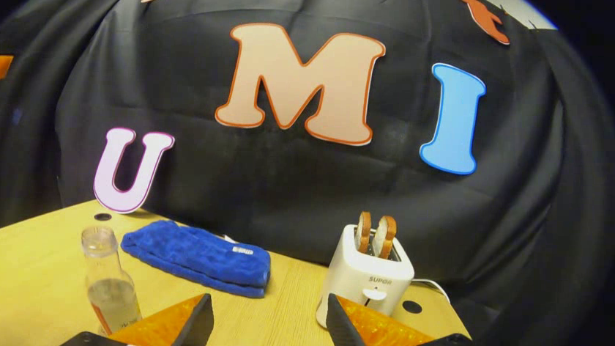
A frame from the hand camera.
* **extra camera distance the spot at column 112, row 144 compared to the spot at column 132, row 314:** 15 inches
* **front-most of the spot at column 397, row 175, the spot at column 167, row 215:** the spot at column 397, row 175
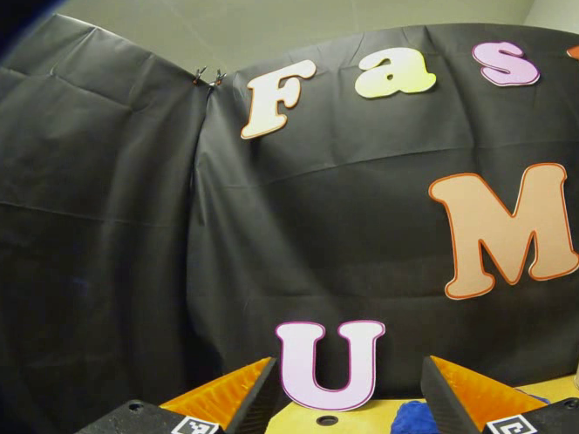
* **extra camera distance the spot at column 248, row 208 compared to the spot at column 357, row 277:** 7 inches
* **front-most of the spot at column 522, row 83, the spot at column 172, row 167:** the spot at column 522, row 83
